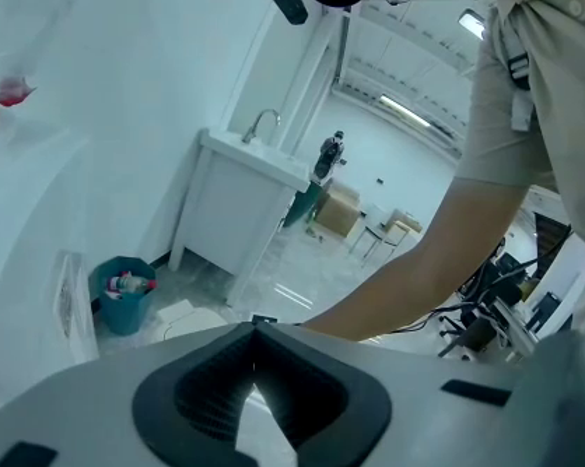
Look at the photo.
closer to camera (the surface at x=157, y=185 vs the surface at x=140, y=80) = the surface at x=140, y=80
deeper of the surface at x=132, y=181 and the surface at x=269, y=171 = the surface at x=269, y=171
viewer distance to the surface at x=245, y=206 = 97.7 cm
the surface at x=177, y=113 depth value = 60.4 cm
